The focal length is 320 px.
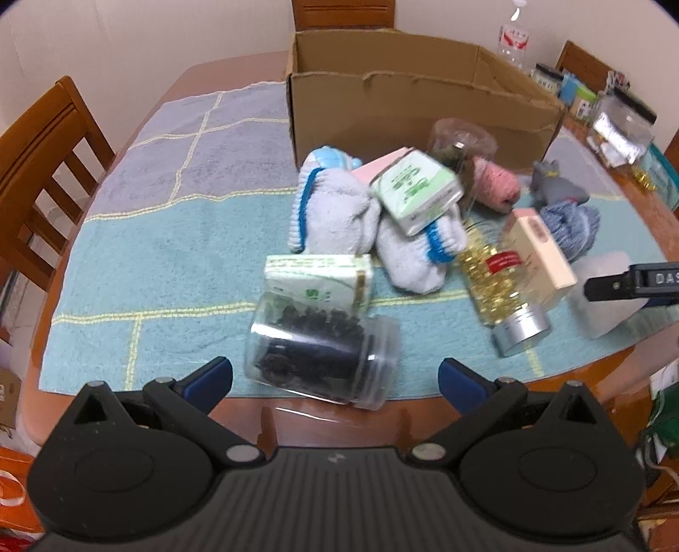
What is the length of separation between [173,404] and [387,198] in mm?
174

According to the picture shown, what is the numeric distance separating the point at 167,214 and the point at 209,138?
14.0 centimetres

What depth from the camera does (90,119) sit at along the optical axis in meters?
0.458

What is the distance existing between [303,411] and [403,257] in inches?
4.64

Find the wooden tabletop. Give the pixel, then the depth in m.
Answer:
(237, 414), 0.180 m

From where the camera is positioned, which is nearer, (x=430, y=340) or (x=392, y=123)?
(x=430, y=340)

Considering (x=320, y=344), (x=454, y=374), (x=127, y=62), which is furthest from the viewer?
(x=127, y=62)

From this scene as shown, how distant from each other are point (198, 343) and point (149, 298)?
0.212 ft

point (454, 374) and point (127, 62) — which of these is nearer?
point (454, 374)

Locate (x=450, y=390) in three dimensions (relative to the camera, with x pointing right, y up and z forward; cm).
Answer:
(4.9, -4.5, 12.5)

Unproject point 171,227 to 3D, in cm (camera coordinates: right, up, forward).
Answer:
(-15.3, 5.4, 26.3)

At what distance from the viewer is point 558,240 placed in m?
0.214

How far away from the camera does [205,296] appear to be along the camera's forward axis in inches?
8.84

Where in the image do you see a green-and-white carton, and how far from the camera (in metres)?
(318, 283), 0.183 metres

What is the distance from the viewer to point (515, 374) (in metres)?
0.191

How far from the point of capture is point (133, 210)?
0.278 meters

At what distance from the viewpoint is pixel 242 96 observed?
0.420m

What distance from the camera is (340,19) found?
849 mm

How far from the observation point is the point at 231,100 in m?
0.412
